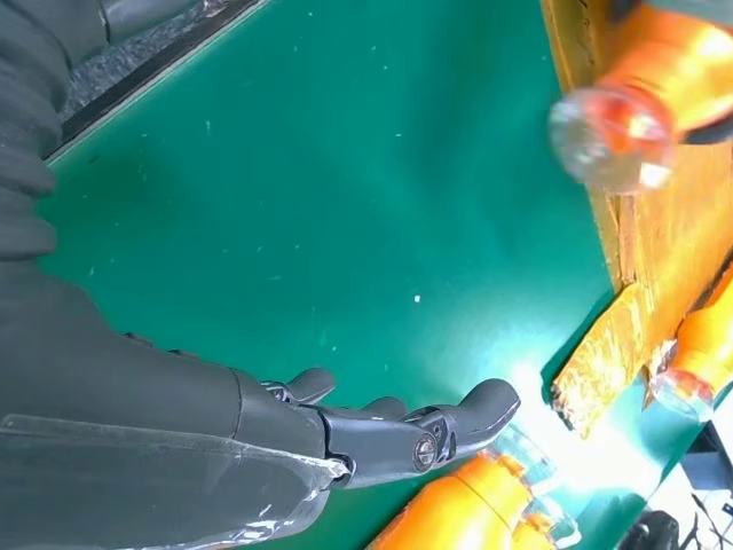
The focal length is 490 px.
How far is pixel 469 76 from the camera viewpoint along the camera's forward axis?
25.1 cm

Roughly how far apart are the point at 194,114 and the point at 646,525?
30.72 inches

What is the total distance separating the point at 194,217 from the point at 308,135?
0.193 feet

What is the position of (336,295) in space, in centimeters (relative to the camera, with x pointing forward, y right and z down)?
(25.0, -1.5, 1.0)

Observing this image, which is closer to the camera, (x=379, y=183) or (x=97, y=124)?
(x=97, y=124)

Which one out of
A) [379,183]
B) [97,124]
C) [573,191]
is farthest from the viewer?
[573,191]

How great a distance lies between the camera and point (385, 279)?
0.866ft

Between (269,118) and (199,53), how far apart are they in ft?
0.112

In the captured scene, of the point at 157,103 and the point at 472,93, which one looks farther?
the point at 472,93

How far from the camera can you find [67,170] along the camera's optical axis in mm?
170

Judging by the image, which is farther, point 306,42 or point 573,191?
point 573,191

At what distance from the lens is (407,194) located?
0.254m

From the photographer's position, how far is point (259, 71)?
0.636 feet

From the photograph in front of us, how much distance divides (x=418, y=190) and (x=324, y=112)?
6.8 cm

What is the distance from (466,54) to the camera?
246 millimetres

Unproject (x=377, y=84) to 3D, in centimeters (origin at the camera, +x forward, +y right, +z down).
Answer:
(22.4, 0.5, -8.6)

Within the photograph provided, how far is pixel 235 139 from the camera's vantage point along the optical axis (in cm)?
19.7

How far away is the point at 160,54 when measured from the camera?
0.179 m

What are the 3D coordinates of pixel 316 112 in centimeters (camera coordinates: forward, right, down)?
(21.2, -2.1, -6.9)

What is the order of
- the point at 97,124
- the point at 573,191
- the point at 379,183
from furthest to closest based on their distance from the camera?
1. the point at 573,191
2. the point at 379,183
3. the point at 97,124

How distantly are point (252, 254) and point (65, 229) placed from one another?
69mm

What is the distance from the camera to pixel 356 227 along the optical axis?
243 millimetres

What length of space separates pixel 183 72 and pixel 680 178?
396 millimetres
